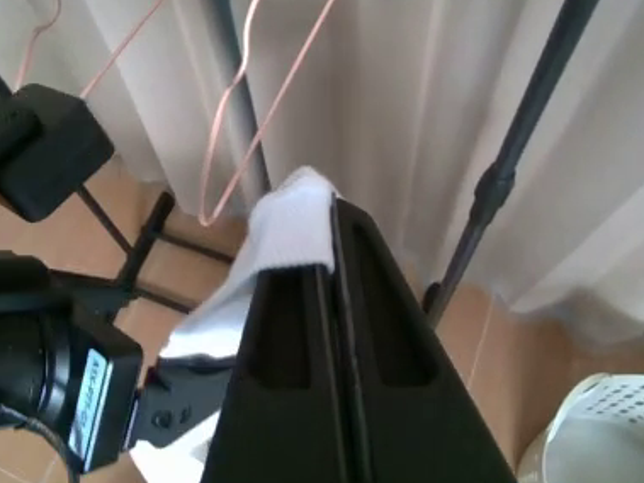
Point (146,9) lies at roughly 0.86 m from the camera.
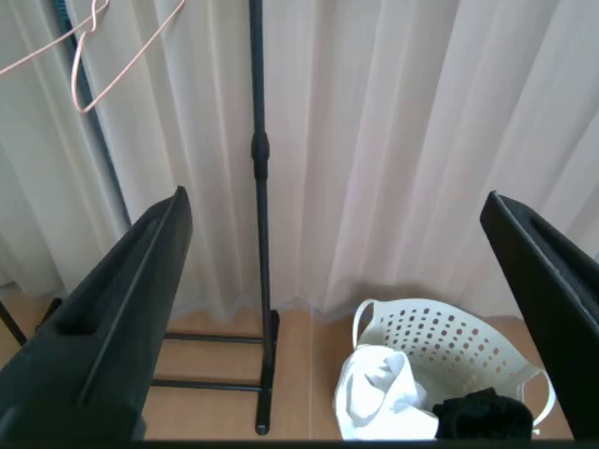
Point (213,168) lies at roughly 1.05 m from the camera.
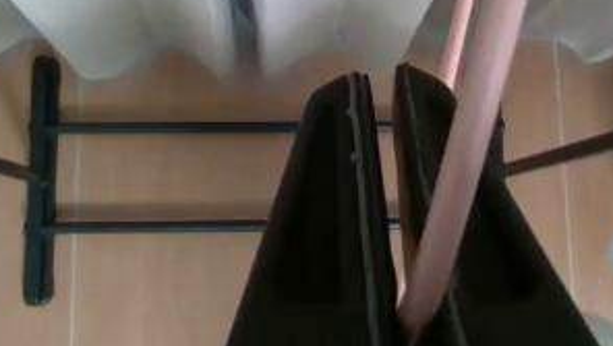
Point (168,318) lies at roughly 1.12 m from the camera.
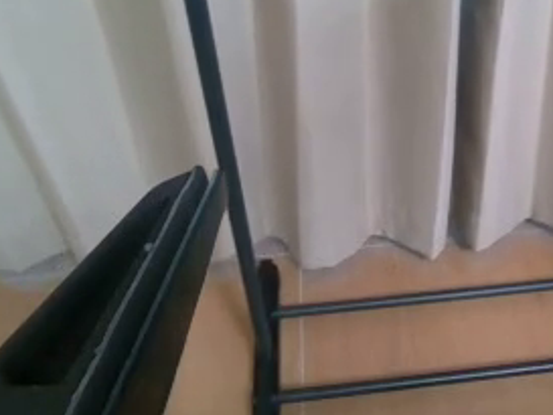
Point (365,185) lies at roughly 1.13 m from the camera.
